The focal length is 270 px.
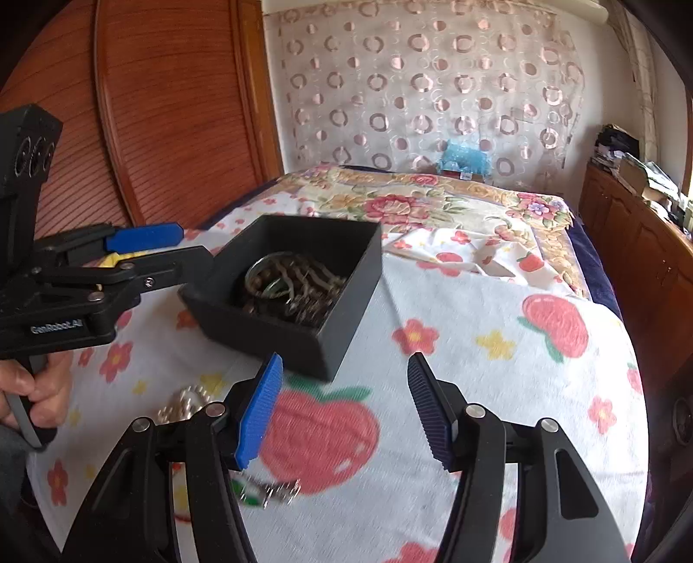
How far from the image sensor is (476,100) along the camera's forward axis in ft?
4.258

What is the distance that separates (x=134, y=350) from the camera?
208mm

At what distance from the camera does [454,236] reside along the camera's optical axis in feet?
2.626

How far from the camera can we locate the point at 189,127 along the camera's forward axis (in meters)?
0.767

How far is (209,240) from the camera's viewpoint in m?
0.360

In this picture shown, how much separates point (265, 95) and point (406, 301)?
7.421ft

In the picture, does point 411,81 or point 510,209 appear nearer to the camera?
point 510,209

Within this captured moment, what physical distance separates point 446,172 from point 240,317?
70.21 inches

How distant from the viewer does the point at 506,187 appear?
5.123 feet

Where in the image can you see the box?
(342, 286)

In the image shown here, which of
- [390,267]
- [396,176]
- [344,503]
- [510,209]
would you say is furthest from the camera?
[396,176]

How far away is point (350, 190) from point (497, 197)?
0.679 m

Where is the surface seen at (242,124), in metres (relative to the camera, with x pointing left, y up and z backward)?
(0.492, 0.799, -1.024)

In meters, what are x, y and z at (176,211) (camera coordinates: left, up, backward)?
(0.652, 0.309, -0.846)

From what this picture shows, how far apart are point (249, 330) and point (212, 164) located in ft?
3.601

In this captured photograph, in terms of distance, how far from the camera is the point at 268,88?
1.655 meters

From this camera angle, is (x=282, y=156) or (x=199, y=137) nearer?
(x=199, y=137)

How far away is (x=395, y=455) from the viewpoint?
0.134m

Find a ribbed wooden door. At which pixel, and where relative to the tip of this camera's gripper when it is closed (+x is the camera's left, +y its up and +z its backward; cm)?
(173,108), offset (64.5, 72.4, -53.7)
